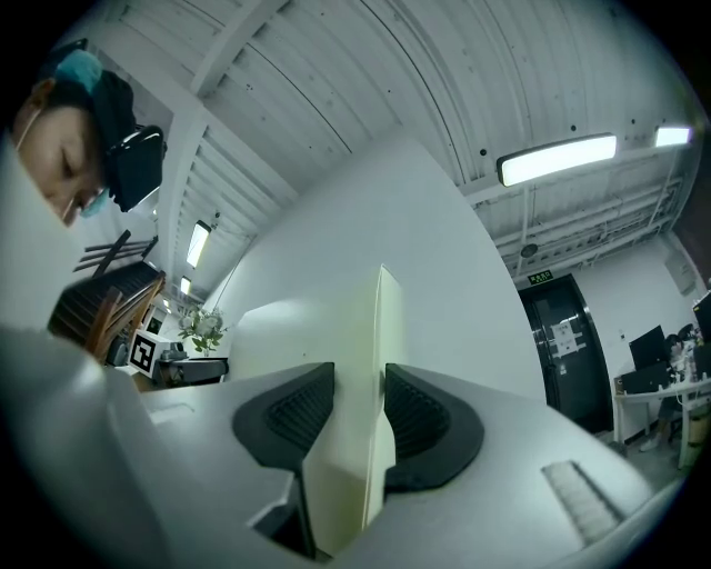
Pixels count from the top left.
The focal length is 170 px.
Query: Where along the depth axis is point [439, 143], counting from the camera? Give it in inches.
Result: It's roughly 39.4 inches from the lens.
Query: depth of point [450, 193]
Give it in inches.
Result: 10.6 inches.
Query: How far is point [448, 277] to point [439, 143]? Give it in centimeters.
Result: Best guess: 142.7 centimeters.
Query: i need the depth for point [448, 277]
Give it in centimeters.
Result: Somewhere near 19.7 centimeters.
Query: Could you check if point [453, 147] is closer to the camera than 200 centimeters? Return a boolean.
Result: True
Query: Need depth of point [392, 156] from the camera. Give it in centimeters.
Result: Around 57.1 centimeters.
